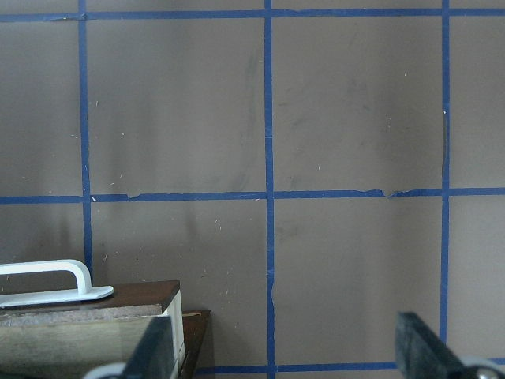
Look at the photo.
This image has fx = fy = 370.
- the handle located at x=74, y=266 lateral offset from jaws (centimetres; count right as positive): -20
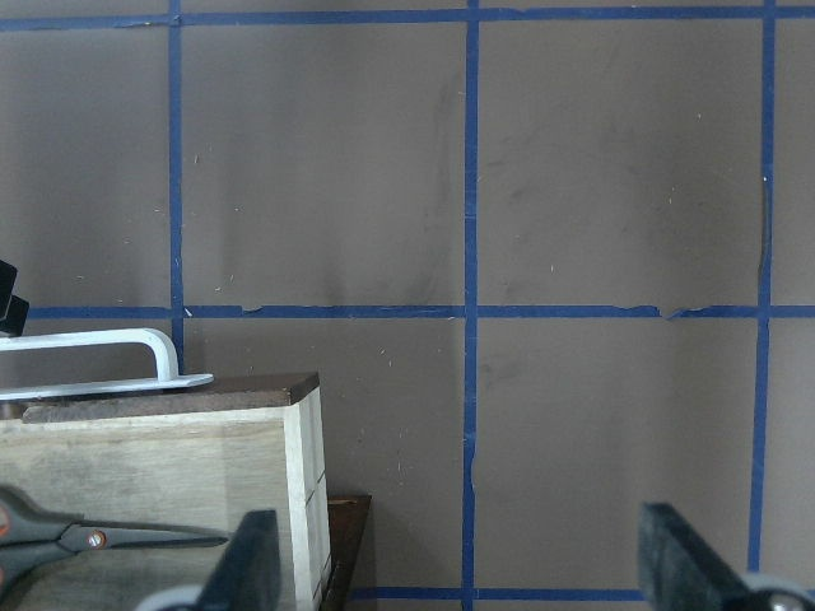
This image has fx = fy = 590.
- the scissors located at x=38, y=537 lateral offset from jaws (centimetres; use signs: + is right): -23
